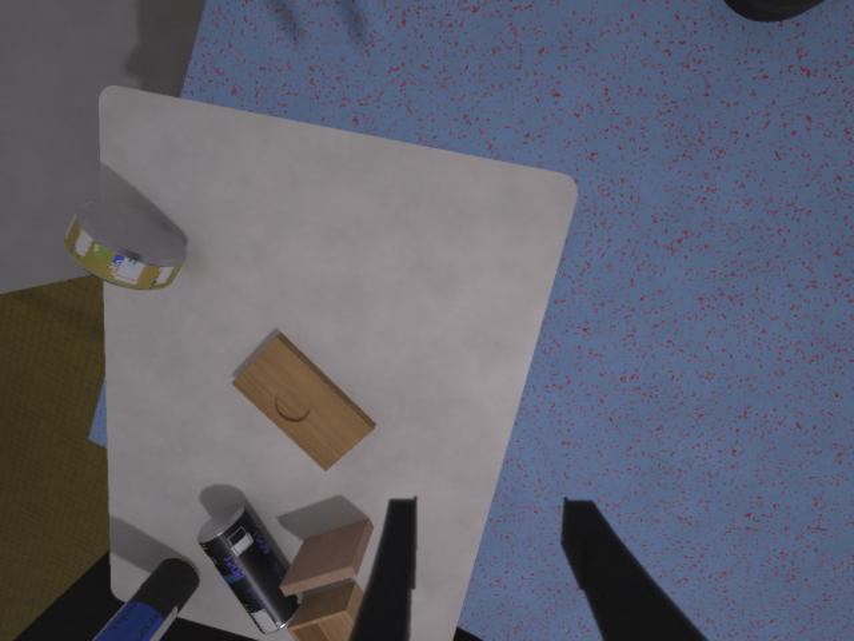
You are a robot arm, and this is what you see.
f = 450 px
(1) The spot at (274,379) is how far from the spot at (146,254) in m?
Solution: 0.157
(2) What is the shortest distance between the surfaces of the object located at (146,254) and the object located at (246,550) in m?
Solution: 0.247
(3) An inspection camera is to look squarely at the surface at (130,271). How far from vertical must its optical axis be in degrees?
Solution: 43
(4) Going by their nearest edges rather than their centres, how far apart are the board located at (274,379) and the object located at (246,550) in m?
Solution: 0.101
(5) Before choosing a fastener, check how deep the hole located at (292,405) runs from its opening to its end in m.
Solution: 0.005
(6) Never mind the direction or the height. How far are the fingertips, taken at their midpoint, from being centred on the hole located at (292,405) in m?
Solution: 0.230
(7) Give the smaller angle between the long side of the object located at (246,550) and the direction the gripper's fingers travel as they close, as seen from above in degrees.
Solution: 62
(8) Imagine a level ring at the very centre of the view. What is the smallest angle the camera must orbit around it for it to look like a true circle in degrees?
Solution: 18
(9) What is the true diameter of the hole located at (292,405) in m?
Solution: 0.037
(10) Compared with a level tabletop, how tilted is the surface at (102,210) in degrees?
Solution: 90
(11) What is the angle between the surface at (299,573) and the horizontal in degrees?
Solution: 89
